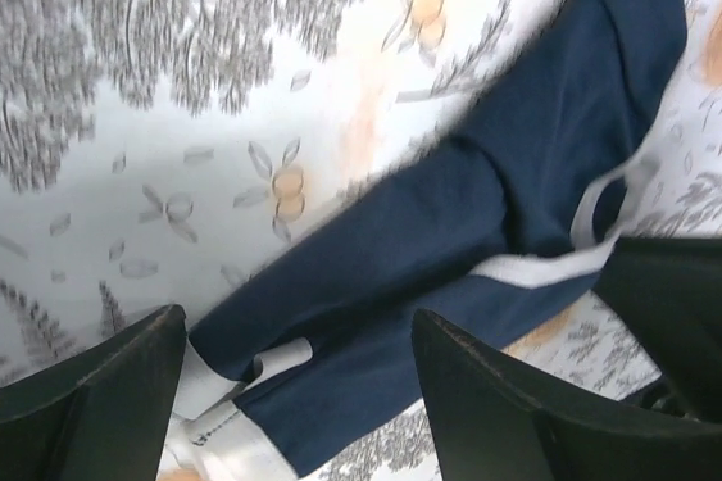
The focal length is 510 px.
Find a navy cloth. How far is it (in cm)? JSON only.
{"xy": [500, 186], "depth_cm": 16.0}
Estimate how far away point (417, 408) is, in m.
0.232
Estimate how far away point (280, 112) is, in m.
0.132
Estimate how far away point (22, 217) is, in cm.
11.9
